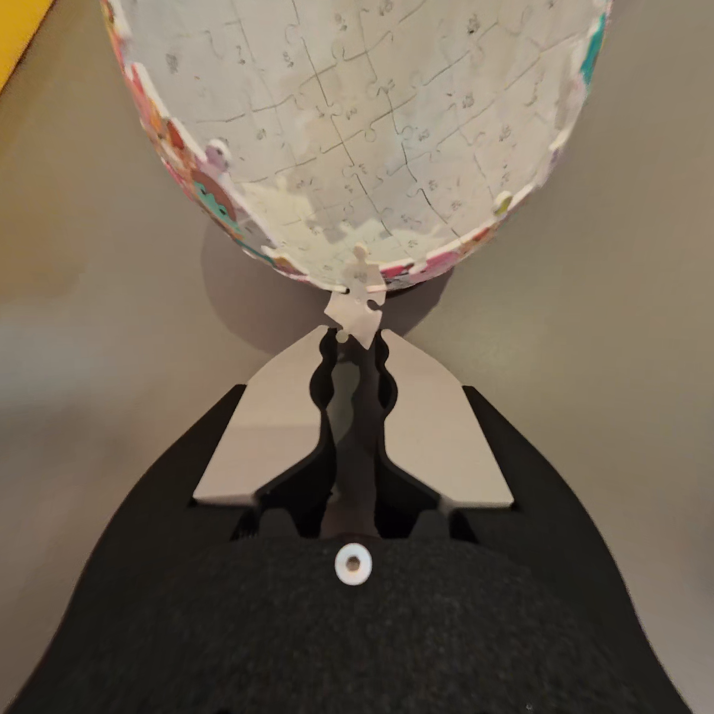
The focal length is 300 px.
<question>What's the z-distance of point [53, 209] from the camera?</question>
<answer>187 millimetres.</answer>
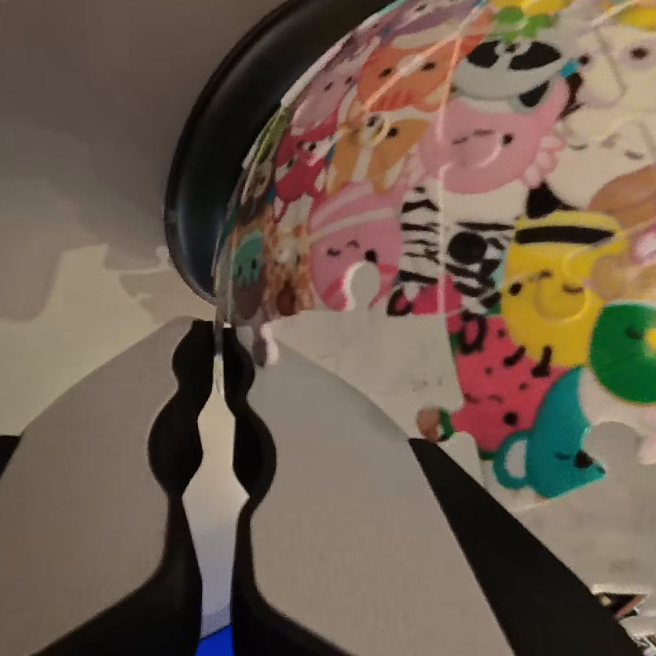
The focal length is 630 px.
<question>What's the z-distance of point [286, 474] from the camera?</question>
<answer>86 millimetres.</answer>
